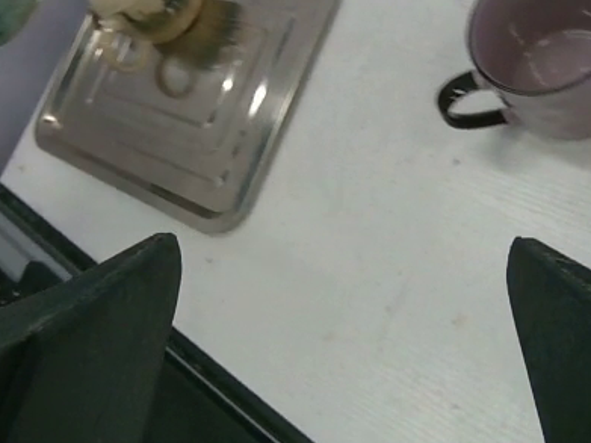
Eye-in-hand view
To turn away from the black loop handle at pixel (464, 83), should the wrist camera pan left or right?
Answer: Left
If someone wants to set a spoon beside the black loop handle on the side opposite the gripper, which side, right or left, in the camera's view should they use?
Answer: Right
